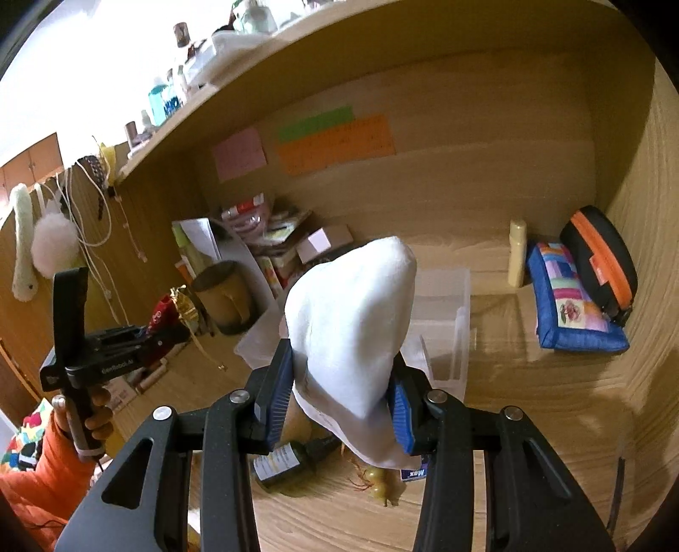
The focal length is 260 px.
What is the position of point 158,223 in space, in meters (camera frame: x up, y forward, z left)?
(0.131, 0.467, 0.384)

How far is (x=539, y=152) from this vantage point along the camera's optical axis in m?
0.24

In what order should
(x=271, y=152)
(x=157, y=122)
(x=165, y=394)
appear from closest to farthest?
(x=157, y=122) → (x=165, y=394) → (x=271, y=152)

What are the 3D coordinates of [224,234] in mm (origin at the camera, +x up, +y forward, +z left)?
(83, 410, 188)

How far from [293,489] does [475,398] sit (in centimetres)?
20.6

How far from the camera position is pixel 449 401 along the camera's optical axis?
0.07 metres

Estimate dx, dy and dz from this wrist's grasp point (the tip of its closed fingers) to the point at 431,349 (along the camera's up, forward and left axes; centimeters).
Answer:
(-4.5, 17.5, -11.8)

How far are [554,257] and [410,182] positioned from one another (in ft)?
0.78

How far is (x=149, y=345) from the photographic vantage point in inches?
7.83

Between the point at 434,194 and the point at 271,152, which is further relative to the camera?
the point at 271,152

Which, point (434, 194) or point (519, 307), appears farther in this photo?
point (434, 194)

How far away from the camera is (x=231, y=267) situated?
43.1 cm

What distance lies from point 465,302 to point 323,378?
0.652 feet

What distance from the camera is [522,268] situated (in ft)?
1.02

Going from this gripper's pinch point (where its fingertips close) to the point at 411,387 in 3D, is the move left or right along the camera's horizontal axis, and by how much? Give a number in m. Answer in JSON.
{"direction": "right", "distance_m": 0.025}

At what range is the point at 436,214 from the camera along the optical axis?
380 millimetres

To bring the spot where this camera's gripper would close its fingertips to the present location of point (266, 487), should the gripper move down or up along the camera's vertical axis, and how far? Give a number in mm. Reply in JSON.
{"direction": "down", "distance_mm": 148}

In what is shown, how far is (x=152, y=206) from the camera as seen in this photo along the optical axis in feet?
1.47

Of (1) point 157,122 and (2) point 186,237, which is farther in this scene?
(2) point 186,237

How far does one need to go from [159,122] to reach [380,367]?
0.43 m

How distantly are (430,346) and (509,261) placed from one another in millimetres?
181

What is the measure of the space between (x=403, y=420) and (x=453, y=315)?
28.7cm

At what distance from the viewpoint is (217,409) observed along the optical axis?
0.07 meters

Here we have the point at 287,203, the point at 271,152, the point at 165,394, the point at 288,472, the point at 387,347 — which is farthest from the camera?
the point at 287,203

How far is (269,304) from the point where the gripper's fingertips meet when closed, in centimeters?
37.8

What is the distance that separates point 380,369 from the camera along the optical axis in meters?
0.09

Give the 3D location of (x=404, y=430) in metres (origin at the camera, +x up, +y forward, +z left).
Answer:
(-0.046, 0.071, -0.021)
